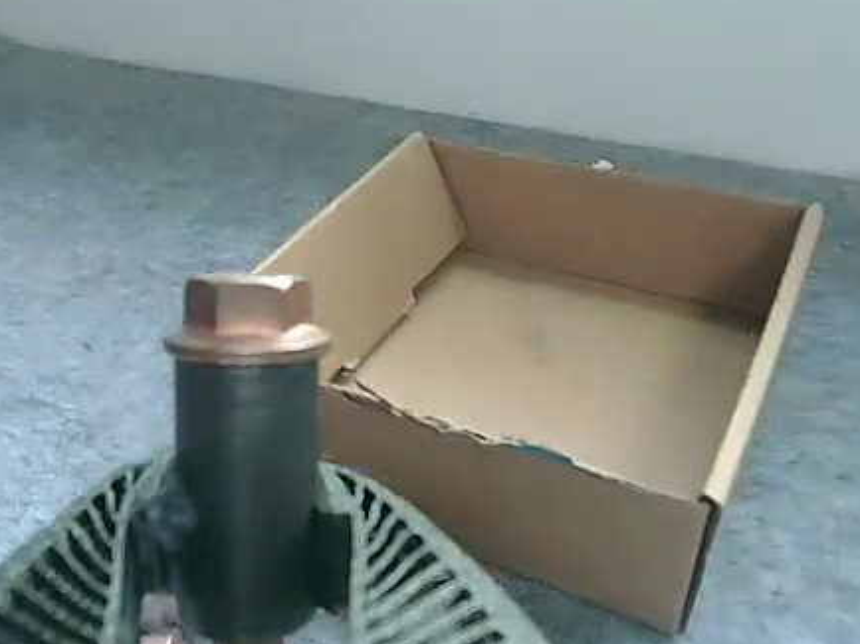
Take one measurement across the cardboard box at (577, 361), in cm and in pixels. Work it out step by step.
Physical size ≈ 15.1 cm
Edge pixels: (273, 256), (754, 423)
Size in the image = √((754 − 273)² + (423 − 256)²) = 509 px
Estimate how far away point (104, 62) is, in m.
0.642
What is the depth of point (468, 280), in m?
0.364
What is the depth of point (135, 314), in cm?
37.5
